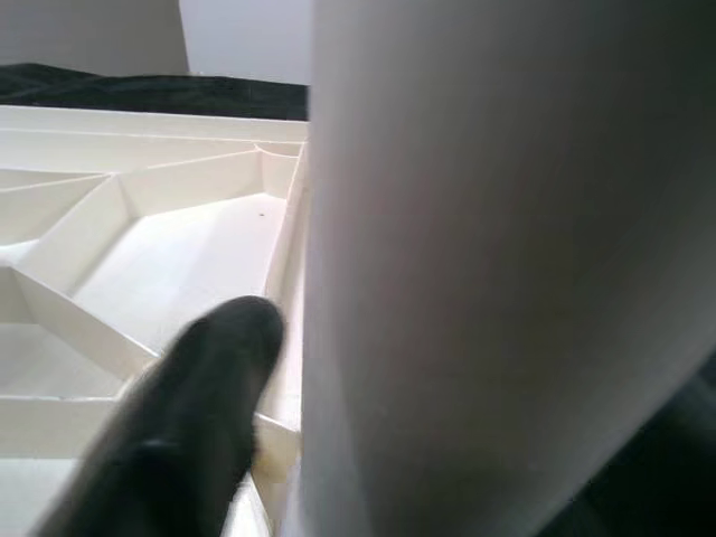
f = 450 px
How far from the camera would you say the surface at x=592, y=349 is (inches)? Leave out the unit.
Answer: 2.4
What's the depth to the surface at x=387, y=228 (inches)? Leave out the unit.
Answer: 2.6
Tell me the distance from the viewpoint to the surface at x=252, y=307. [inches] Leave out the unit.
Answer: 3.3
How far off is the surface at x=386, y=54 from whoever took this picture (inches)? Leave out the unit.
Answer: 2.4
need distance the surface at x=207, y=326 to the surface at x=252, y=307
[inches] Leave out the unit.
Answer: 0.4
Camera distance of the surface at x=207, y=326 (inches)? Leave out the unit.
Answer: 3.0
